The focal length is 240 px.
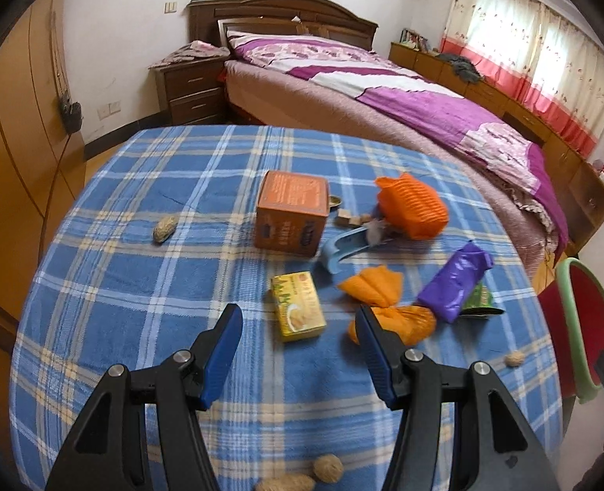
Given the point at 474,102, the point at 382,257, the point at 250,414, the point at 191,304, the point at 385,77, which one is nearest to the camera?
the point at 250,414

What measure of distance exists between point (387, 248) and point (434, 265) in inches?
1.99

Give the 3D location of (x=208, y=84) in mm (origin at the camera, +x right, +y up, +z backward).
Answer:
(-602, 1040, -1220)

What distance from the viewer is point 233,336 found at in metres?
0.103

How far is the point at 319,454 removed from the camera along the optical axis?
0.332 ft

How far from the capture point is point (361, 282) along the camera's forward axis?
0.531 feet

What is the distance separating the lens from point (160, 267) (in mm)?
165

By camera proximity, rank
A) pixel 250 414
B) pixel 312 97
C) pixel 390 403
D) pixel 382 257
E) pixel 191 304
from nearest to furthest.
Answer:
pixel 390 403, pixel 250 414, pixel 191 304, pixel 382 257, pixel 312 97

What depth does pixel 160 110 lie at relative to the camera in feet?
4.457

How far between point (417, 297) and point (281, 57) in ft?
5.146

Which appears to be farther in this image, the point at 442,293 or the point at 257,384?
the point at 442,293

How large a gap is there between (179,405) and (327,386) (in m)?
0.102

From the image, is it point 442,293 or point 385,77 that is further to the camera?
point 385,77

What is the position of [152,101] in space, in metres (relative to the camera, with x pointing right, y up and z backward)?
(-1.089, 1.046, -1.277)

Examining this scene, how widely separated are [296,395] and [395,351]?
7.7 centimetres

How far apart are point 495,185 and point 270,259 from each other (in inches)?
29.02

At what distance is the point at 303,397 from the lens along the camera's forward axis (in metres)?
0.124

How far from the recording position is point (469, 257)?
6.42 inches

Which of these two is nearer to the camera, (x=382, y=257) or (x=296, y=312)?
(x=296, y=312)

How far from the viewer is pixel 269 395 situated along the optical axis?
12.2 centimetres

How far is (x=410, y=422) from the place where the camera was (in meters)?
0.047

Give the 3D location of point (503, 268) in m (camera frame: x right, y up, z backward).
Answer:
(0.241, -0.027, -0.213)

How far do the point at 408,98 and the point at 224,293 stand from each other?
981 millimetres
